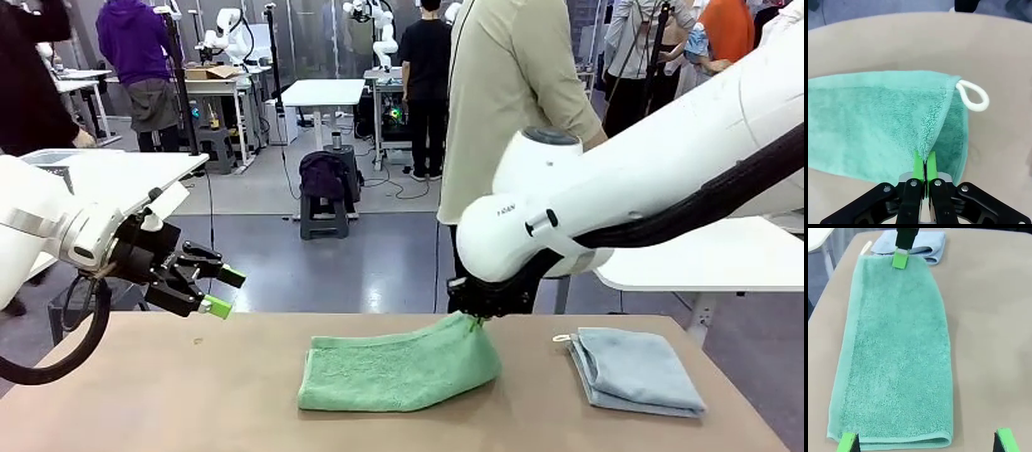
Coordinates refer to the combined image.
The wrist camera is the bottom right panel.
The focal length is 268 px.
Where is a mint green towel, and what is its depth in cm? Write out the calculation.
Location: (895, 355)
Opposite edges: (840, 352), (950, 352)
Size in pixels = 950 - 840 = 110 px
Real size ≈ 18.6 cm
Depth = focal length × real size / size in pixels = 268 × 18.6 / 110 = 45.3 cm
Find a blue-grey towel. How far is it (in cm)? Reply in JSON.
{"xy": [928, 247], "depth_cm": 64.2}
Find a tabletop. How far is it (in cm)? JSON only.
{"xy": [1024, 347], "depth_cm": 45.4}
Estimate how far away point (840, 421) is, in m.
0.365
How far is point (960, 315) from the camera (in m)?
0.511
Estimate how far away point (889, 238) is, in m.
0.697
